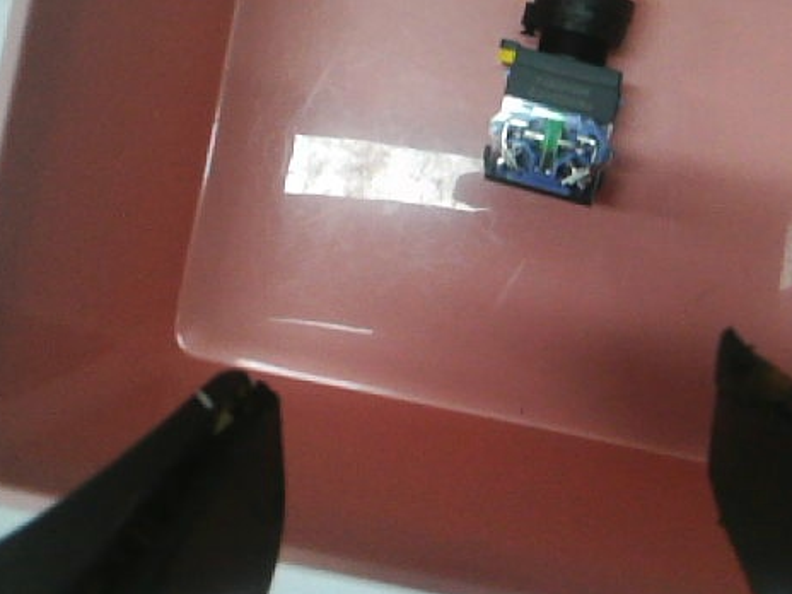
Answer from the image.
Swinging the camera to the left, is the button at pixel (x=565, y=64) lost from view earlier or later than the middle of the current shot?
earlier

Which side of the pink bin at pixel (x=122, y=149) would you tap to send it away from the middle of the picture, left or right?
right

